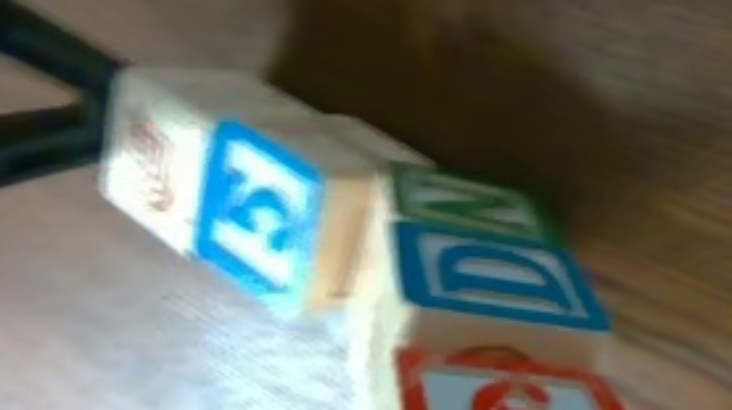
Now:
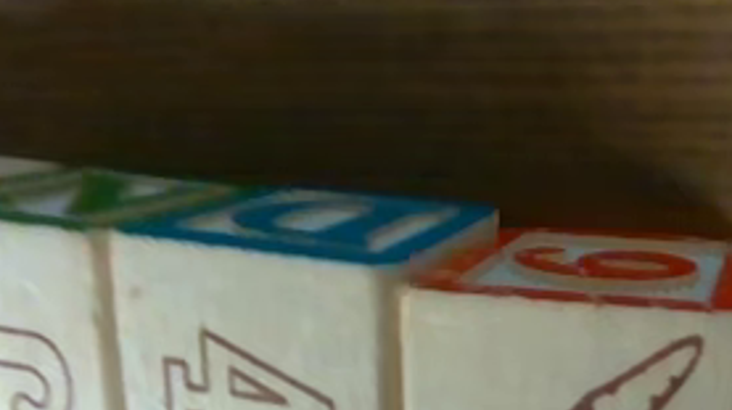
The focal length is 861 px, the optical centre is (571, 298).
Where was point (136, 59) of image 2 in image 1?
[509, 96]
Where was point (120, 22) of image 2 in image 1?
[507, 70]
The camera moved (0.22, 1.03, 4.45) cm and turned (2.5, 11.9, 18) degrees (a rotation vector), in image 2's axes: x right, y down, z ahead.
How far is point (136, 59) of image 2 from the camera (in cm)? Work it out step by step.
Match in image 1: (509, 96)
Lens distortion: small
Without the rotation = (509, 96) rotated by (-2.5, -11.9, -18) degrees = (271, 185)
Shift in x = 271 - 136 = 135 px
Pixels from centre = 271 - 571 = -300 px
Depth = (focal length · move right - pixels from centre · move ahead) / shift = (861 · 0.22 - (-300) · 4.45) / 135 = (189.42 - (-1335)) / 135 = 1524.42 / 135 = 11.3 cm
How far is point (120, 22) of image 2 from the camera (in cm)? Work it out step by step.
Match in image 1: (507, 70)
Lens distortion: small
Without the rotation = (507, 70) rotated by (-2.5, -11.9, -18) degrees = (261, 160)
Shift in x = 261 - 120 = 141 px
Pixels from centre = 261 - 571 = -310 px
Depth = (focal length · move right - pixels from centre · move ahead) / shift = (861 · 0.22 - (-310) · 4.45) / 141 = (189.42 - (-1379.5)) / 141 = 1568.92 / 141 = 11.1 cm
